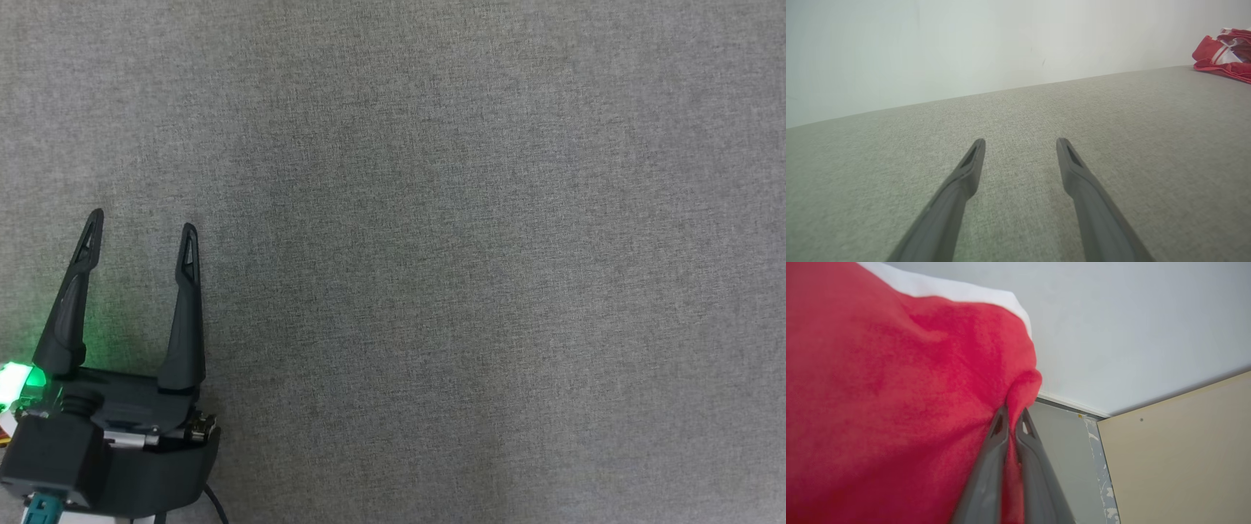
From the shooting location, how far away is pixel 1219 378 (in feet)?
1.415
